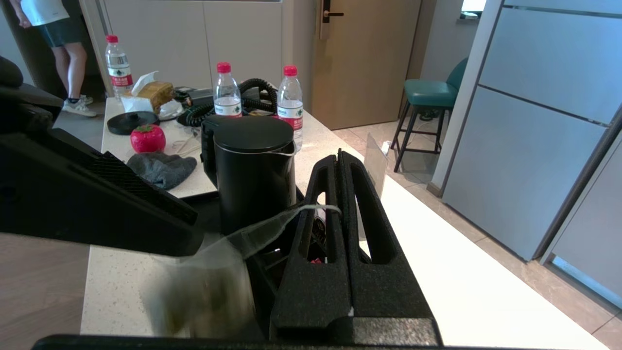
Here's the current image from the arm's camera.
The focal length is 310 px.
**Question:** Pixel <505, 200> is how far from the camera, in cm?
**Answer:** Roughly 148.9 centimeters.

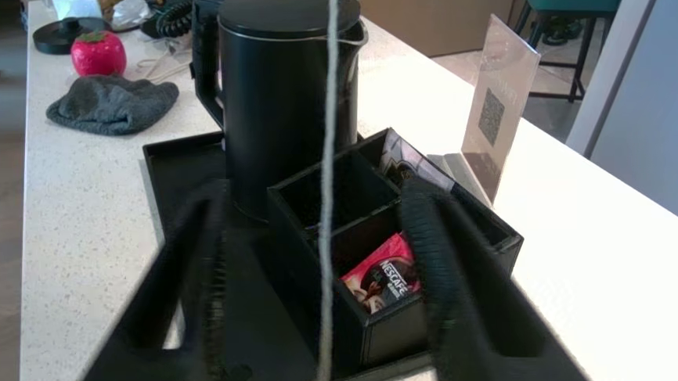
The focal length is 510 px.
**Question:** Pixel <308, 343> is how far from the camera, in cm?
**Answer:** Roughly 37.0 centimeters.

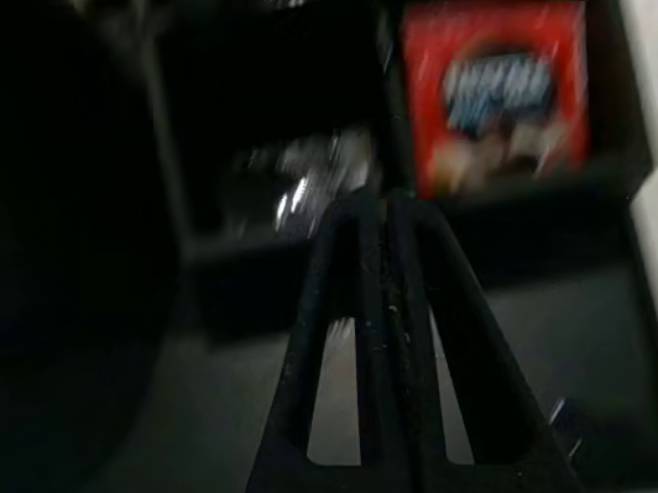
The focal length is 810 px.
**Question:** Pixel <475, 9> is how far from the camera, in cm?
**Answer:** Roughly 30.0 centimeters.

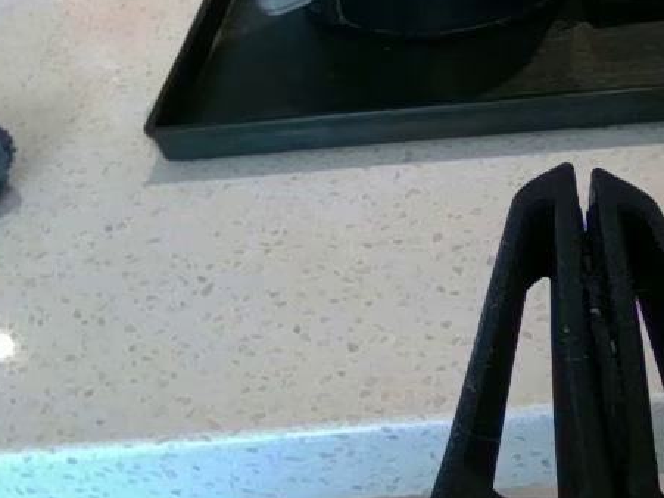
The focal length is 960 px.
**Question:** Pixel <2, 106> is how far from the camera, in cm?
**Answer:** Roughly 47.1 centimeters.

